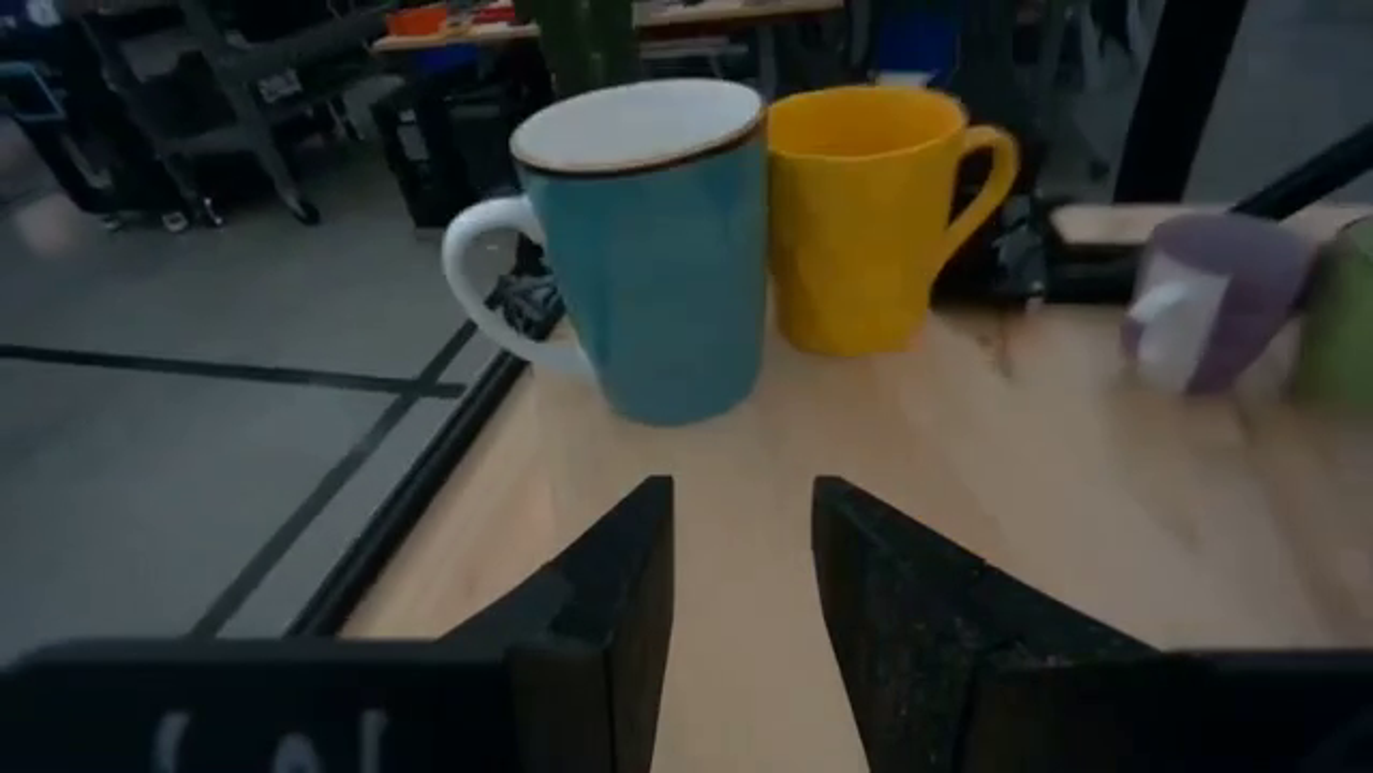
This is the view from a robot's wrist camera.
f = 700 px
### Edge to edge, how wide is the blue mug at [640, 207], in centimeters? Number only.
11.5

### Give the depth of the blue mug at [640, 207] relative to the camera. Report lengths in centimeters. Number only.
22.2

